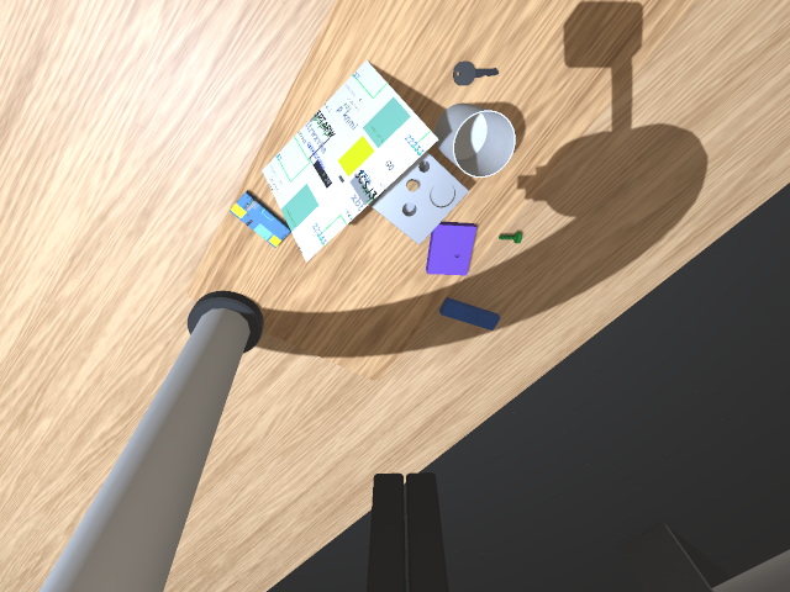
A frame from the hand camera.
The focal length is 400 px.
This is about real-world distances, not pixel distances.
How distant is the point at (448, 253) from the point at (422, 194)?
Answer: approximately 9.9 centimetres
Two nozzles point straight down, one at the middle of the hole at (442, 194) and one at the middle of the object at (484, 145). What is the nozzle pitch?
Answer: approximately 6.2 centimetres
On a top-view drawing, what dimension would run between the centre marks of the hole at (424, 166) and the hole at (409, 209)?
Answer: approximately 4.7 centimetres
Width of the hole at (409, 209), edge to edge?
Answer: approximately 1.5 centimetres
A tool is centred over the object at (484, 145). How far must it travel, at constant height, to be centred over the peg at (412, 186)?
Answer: approximately 7.5 centimetres
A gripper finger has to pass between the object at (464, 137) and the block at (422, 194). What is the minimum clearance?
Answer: approximately 0.9 centimetres
